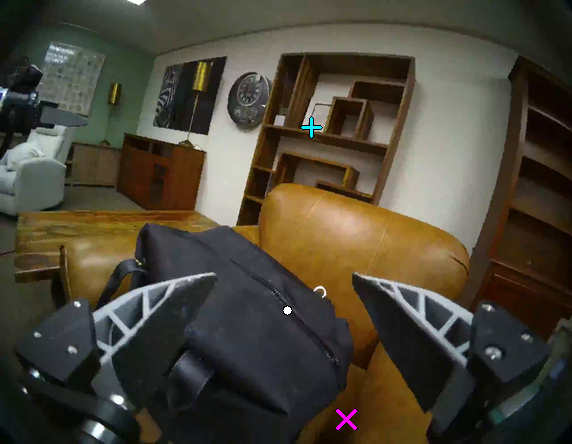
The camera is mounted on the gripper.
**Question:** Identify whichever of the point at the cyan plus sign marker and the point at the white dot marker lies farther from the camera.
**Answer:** The point at the cyan plus sign marker.

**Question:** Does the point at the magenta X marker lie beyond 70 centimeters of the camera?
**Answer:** No.

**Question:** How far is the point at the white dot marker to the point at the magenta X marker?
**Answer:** 33.5 centimeters.

